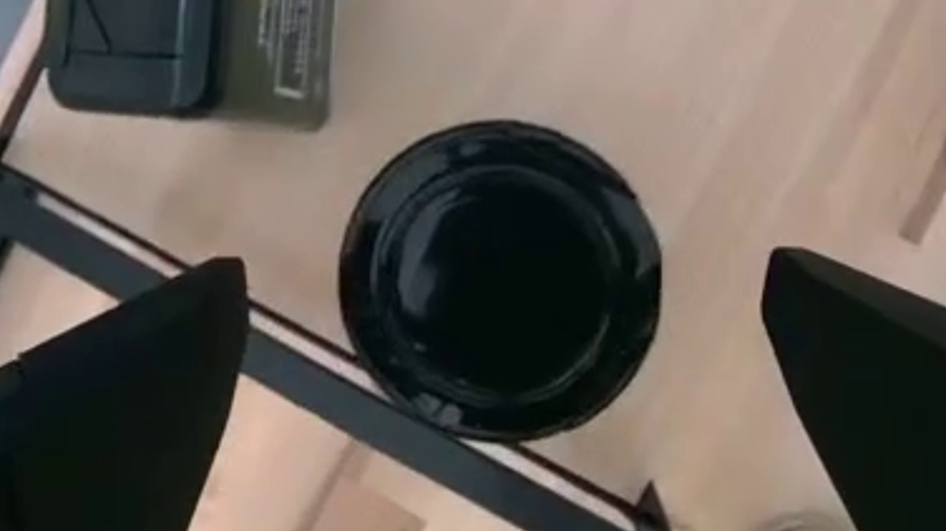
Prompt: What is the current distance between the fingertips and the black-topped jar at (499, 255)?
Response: 0.6 cm

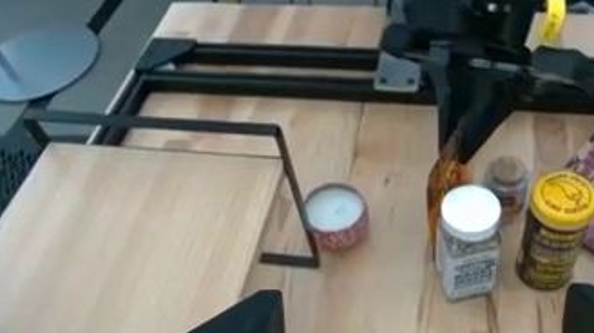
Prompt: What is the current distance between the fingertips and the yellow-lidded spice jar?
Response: 35.3 cm

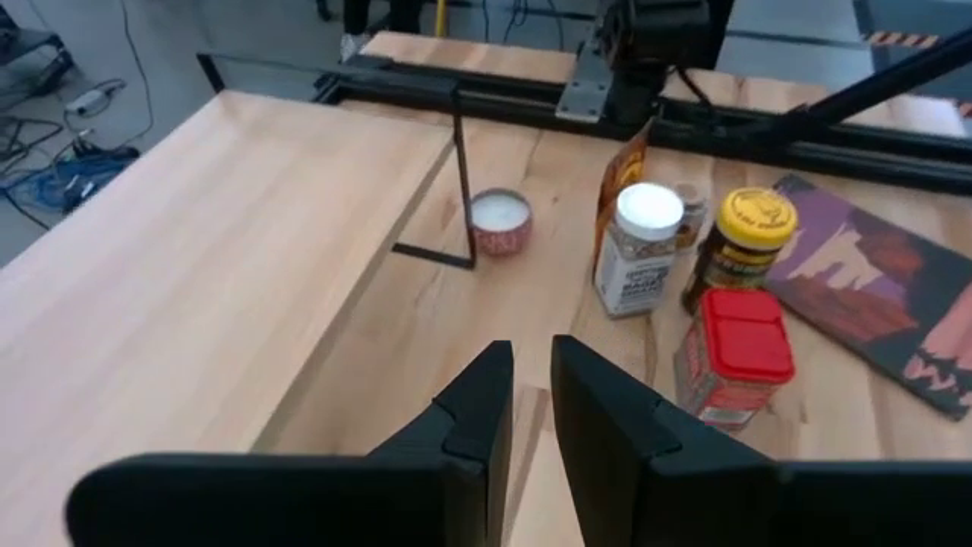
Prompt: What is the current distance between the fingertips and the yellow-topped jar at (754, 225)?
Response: 27.0 cm

